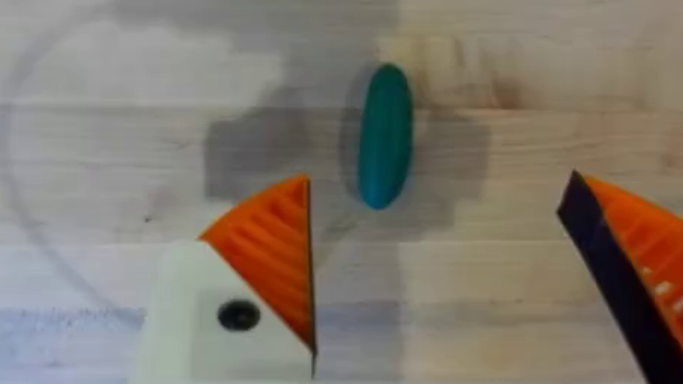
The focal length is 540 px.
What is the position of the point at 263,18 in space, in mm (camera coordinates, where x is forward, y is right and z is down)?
(358, -52, -116)

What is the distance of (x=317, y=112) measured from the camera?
372mm

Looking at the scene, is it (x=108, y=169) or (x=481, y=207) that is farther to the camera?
(x=481, y=207)

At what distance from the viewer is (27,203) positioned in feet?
1.14

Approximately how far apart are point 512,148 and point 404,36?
0.11 meters

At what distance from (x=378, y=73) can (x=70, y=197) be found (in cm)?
22.2

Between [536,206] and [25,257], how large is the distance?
36.1 cm

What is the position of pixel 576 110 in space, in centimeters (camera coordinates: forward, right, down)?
(39.4, 16.6, -5.8)

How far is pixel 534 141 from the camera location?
39.6 cm

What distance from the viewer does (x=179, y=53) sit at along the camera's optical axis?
352mm

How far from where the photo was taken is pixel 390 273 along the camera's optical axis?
0.39m

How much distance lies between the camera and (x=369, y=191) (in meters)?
0.36

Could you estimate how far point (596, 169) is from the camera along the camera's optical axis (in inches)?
15.80

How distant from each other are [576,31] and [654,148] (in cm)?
10.3

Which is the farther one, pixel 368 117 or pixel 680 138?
pixel 680 138

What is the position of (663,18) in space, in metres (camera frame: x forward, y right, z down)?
(0.390, 0.223, -0.120)

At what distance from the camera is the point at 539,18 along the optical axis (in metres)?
0.39

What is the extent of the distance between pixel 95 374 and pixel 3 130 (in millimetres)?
177

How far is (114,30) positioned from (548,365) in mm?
396

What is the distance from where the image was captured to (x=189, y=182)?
36.3 cm

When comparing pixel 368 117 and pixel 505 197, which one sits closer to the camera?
pixel 368 117
